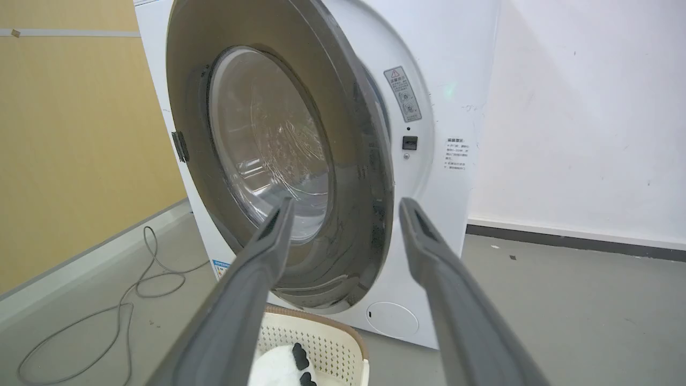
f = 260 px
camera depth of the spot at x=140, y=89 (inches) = 37.8
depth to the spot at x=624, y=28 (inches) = 23.1
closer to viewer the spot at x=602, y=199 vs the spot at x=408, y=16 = spot at x=408, y=16
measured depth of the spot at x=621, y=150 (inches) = 27.3
